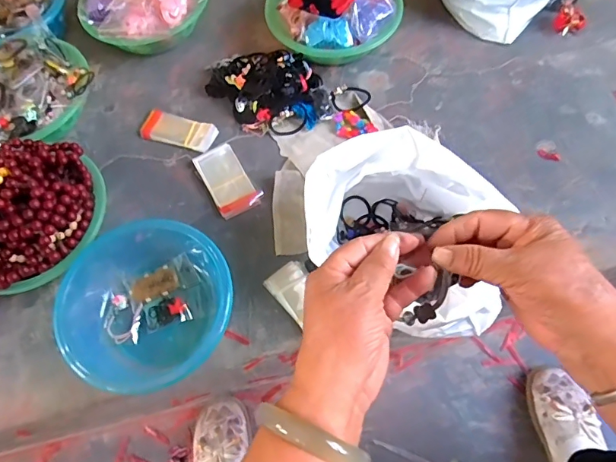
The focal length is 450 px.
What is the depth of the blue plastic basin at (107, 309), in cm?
61.7
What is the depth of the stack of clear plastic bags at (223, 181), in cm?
72.5
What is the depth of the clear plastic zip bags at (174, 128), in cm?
77.4
